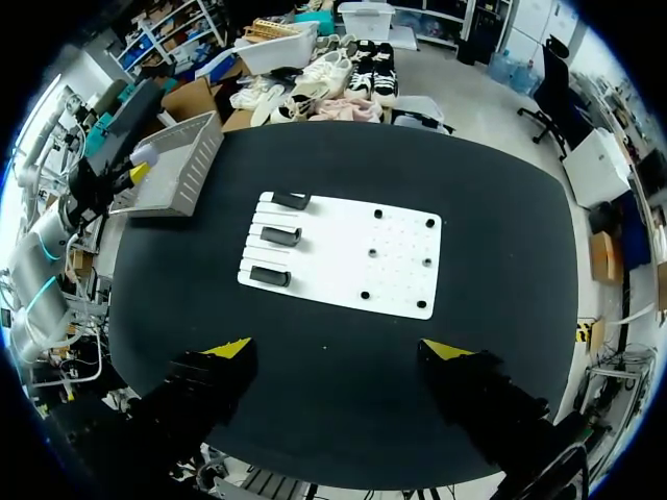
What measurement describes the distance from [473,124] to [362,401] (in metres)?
1.88

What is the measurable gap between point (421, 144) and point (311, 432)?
543mm

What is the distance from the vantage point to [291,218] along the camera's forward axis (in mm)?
337

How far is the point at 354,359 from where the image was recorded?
0.29m

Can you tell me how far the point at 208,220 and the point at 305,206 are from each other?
205 mm

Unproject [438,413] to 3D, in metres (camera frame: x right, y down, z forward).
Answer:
(0.157, 0.238, 0.258)

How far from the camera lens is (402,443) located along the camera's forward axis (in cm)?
25.3

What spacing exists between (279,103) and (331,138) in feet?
1.70

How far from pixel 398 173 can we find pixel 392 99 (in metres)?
0.55

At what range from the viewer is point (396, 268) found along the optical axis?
0.30 m

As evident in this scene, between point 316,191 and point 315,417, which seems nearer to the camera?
point 315,417

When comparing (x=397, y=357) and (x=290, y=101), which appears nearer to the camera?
(x=397, y=357)

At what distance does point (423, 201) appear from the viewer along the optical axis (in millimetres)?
328

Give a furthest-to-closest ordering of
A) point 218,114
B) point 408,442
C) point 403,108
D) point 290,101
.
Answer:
1. point 403,108
2. point 218,114
3. point 290,101
4. point 408,442

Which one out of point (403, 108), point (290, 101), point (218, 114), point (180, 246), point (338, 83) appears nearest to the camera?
point (180, 246)

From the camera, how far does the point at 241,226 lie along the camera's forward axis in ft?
1.16

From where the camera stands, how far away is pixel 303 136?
38.3cm

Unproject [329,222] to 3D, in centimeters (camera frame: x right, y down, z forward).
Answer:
(-1.2, -5.9, 32.8)

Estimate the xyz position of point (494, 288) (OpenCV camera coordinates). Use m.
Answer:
(0.250, 0.043, 0.286)

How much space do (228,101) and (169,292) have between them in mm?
1657

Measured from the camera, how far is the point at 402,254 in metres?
0.31

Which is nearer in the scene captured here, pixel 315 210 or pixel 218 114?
pixel 315 210

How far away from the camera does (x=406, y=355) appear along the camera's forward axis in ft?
0.93
